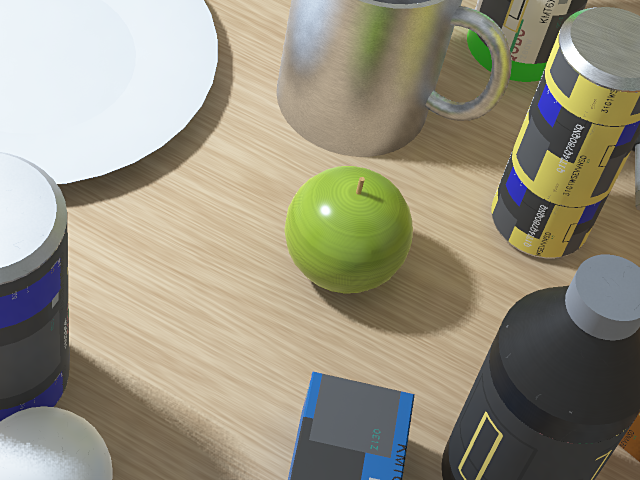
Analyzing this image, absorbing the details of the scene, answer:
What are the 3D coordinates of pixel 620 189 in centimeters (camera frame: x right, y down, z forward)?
(16.5, -2.8, 72.5)

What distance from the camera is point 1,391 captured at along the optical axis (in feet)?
1.808

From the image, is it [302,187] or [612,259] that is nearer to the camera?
[612,259]

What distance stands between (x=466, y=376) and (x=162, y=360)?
0.146m

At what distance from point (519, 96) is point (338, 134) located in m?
0.122

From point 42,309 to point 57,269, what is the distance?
0.019 m

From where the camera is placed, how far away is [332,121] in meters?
0.694

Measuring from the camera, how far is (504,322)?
1.730 ft

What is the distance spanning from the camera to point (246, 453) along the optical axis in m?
0.595

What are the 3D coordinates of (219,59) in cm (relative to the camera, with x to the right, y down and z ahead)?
(-5.6, -10.1, 74.1)

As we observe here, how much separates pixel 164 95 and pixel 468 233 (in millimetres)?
177

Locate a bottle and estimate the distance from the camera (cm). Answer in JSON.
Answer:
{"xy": [555, 382], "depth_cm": 50.2}

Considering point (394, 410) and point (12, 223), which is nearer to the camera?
point (12, 223)

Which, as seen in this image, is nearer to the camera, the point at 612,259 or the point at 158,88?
the point at 612,259

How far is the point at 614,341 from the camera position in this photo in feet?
1.622

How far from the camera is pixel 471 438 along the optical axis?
1.836ft

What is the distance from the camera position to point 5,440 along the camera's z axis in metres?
0.524

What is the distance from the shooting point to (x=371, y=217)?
61.7cm
